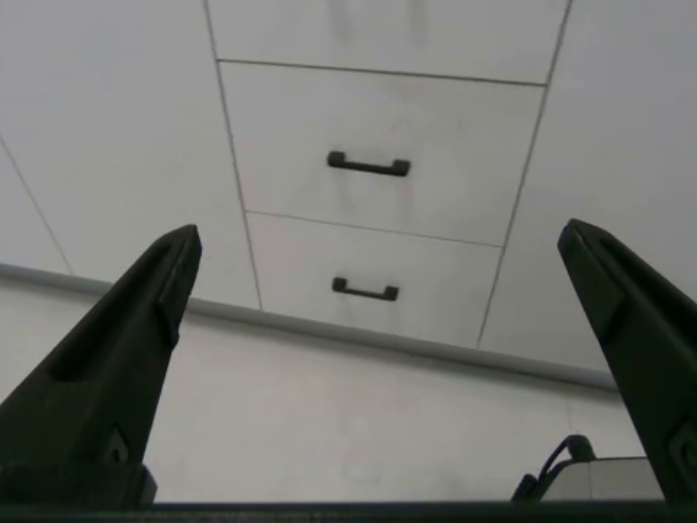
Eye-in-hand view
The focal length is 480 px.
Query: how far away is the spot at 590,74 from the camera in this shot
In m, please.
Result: I'd estimate 0.472 meters.
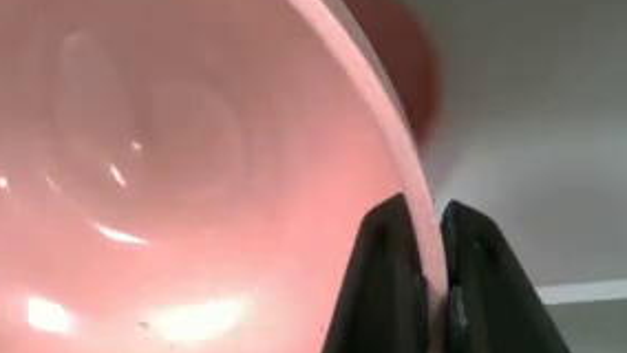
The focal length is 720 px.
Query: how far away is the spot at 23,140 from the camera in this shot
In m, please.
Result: I'd estimate 0.171 meters.
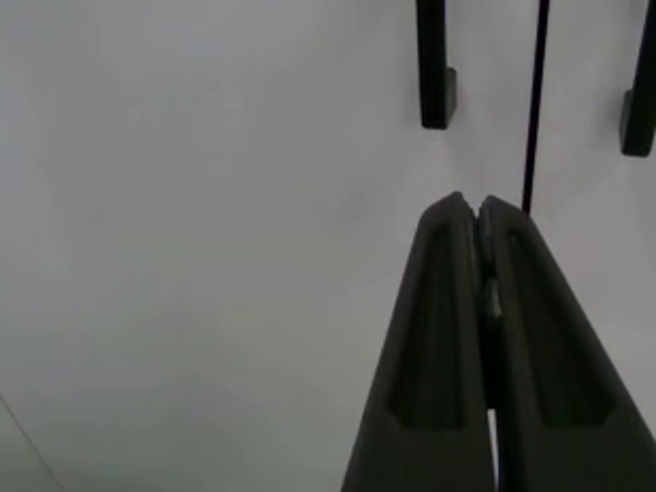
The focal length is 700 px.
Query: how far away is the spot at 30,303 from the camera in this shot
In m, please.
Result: I'd estimate 0.453 meters.
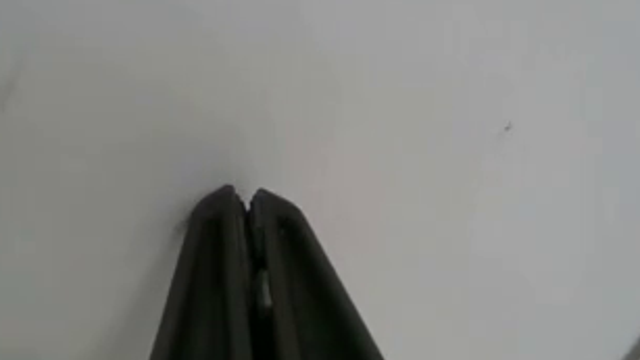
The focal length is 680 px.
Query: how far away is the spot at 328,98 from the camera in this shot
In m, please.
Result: I'd estimate 0.125 meters.
